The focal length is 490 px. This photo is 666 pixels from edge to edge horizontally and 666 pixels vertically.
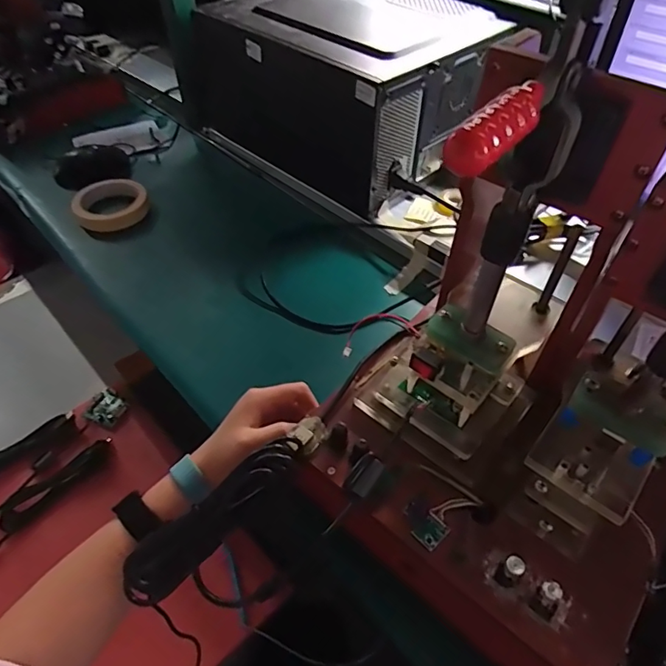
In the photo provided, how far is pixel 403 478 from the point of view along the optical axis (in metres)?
0.36

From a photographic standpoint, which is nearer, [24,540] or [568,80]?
[568,80]

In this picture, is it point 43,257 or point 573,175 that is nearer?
point 573,175

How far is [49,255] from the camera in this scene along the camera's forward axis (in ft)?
3.33

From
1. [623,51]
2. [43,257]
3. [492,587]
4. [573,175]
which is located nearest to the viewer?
[573,175]

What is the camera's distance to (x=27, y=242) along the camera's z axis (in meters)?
0.96

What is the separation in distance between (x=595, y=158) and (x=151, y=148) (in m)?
0.72

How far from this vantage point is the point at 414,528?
33.6 cm

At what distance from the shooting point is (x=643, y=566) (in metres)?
0.31

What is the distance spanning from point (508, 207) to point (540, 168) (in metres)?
0.03

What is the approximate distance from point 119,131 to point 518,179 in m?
0.76

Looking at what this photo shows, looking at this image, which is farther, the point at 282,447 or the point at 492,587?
the point at 282,447

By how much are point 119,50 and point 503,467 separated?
1.15m

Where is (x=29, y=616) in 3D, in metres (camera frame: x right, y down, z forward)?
(-0.221, 0.207, 0.356)

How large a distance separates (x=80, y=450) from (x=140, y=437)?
8.1 cm

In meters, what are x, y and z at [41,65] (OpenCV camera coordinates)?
(-0.540, -0.495, 0.904)

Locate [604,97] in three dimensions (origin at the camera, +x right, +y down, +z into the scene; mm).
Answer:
(139, -120, 250)

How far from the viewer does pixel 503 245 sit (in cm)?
29.2

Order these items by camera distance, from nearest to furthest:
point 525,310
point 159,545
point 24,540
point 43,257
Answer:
point 159,545
point 525,310
point 24,540
point 43,257

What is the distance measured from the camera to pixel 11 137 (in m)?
0.80

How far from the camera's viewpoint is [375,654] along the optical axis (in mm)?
644

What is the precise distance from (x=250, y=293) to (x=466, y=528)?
1.160 feet

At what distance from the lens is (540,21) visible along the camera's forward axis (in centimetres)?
64.4
